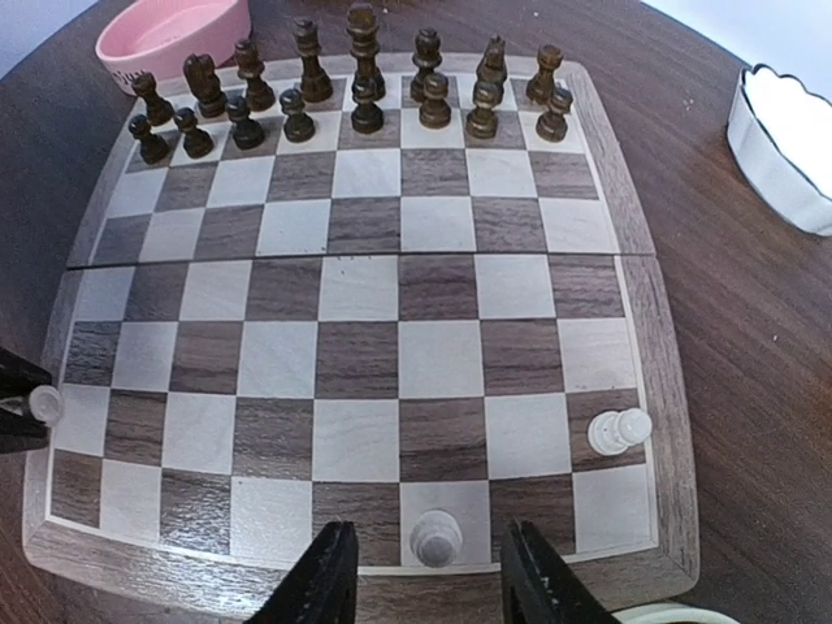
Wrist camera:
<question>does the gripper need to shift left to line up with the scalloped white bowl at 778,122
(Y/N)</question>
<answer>N</answer>
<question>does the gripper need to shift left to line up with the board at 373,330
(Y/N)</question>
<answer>Y</answer>
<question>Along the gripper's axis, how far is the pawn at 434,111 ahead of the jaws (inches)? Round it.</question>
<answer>6 inches</answer>
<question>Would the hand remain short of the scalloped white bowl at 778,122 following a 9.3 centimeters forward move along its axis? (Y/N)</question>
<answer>Y</answer>
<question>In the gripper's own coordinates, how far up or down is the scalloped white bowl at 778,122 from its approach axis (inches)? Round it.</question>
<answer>5 inches up</answer>
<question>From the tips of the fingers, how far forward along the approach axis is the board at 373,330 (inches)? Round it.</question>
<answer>3 inches</answer>
